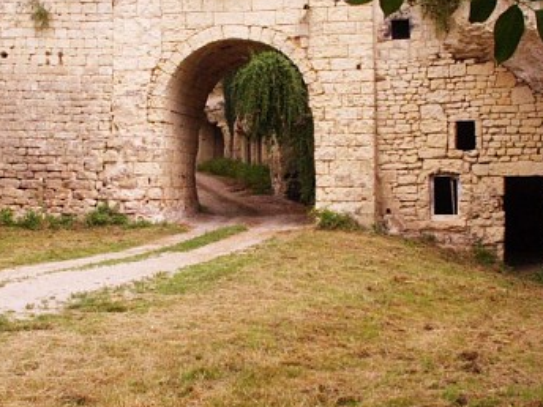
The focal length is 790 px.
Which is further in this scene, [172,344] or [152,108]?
[152,108]

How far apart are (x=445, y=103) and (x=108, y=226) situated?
21.7 feet

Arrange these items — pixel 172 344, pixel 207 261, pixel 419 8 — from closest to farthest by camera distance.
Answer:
pixel 172 344 < pixel 207 261 < pixel 419 8

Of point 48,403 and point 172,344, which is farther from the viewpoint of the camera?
point 172,344

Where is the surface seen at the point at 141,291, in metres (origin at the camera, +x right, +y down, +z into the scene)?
(-1.43, 0.95, 8.73)

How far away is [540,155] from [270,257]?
5.44 metres

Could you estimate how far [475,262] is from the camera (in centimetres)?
1366

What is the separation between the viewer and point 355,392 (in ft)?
17.8

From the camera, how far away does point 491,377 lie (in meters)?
5.87

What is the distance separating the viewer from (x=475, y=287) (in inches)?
409

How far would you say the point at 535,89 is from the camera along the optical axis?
1328cm

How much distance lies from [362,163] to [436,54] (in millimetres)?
2337

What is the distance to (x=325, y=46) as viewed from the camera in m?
14.3

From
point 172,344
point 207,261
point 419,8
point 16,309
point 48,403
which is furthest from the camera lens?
point 419,8

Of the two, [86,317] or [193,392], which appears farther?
[86,317]

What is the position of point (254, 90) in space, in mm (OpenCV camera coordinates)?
(-401, -2719, 18816)

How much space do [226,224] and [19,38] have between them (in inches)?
215

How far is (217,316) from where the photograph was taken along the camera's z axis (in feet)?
24.5

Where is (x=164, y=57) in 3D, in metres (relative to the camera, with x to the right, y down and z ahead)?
(-2.03, -2.78, 14.80)

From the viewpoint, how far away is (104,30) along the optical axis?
14.9m

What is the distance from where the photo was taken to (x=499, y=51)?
199cm

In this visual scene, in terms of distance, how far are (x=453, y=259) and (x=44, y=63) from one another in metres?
8.45

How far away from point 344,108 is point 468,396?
31.1ft
